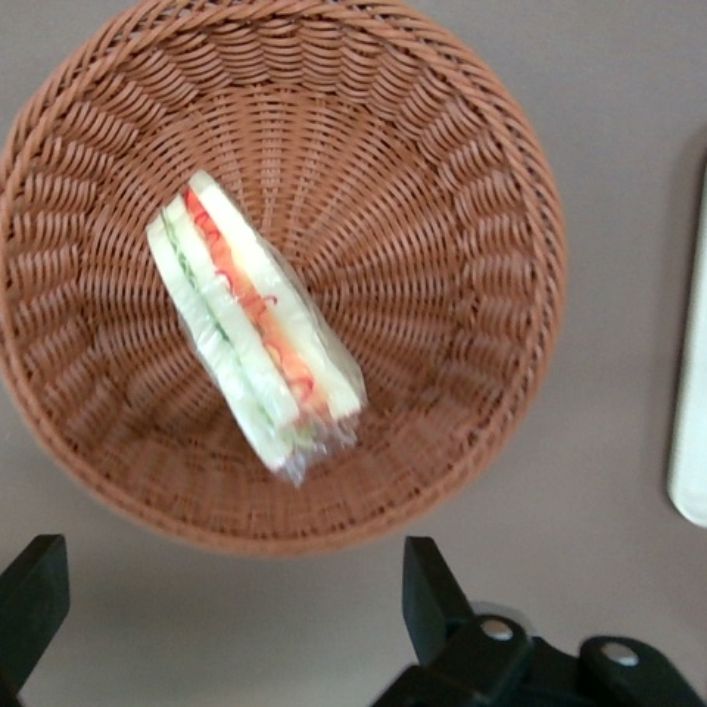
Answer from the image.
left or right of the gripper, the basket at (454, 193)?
Right
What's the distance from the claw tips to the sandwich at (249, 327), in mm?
106 millimetres
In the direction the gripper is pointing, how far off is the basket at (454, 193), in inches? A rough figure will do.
7 inches
